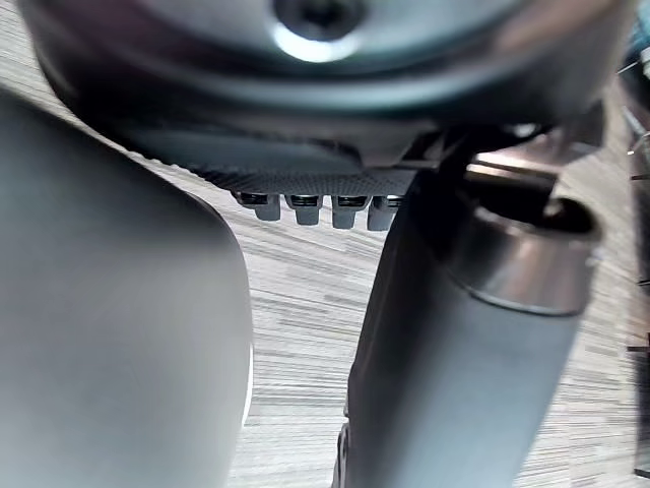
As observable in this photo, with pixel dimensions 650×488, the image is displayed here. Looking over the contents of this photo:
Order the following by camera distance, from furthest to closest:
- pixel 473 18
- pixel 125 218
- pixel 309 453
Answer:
pixel 309 453, pixel 125 218, pixel 473 18

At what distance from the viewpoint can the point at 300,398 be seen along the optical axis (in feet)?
1.985

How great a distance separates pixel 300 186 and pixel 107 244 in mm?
40

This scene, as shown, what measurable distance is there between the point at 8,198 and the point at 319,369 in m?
0.636

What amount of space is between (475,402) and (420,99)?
48 millimetres

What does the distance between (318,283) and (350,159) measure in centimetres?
60.6

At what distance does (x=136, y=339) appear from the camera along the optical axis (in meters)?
0.057

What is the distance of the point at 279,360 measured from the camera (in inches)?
23.36

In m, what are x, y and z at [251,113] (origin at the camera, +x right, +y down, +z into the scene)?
(-0.013, -0.022, 0.045)

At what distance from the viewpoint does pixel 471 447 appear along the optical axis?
0.054 meters

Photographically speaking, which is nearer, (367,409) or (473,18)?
(473,18)

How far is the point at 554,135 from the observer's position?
0.148 ft

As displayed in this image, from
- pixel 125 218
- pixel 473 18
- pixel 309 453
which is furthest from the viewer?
pixel 309 453

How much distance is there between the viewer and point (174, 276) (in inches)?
2.50

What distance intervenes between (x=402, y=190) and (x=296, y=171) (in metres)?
0.022

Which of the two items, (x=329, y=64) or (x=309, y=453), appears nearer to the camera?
(x=329, y=64)

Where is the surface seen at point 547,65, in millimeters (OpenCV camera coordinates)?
(27, -25, 38)

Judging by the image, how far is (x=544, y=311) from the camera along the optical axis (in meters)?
0.044

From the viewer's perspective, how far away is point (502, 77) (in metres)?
0.039

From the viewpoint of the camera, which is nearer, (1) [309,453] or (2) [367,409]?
(2) [367,409]

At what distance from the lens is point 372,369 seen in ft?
0.194

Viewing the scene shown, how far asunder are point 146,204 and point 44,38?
0.029 meters

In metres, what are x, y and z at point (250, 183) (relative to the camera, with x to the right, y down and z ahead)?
(-0.021, -0.018, 0.073)
